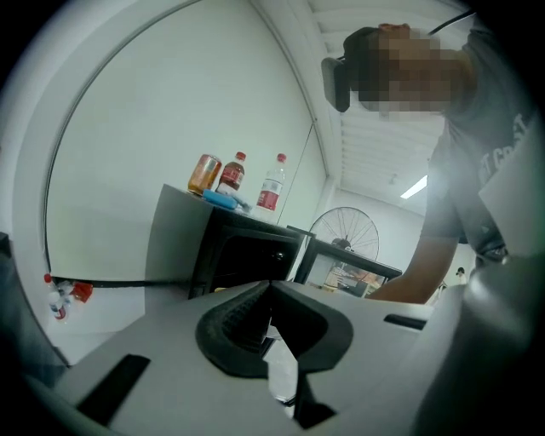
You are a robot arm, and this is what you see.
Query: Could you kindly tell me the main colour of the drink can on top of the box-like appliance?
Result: Orange
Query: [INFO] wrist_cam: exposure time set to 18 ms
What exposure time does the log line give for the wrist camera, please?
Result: 18 ms
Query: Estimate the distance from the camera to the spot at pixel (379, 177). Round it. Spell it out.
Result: two hundred forty-seven centimetres
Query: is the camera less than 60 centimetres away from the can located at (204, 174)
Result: yes
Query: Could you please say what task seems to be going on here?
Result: Someone wearing a headset seems to be guiding a gripper near a dark, box-like appliance with drinks on top.
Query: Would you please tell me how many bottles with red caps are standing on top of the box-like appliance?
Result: Two bottles
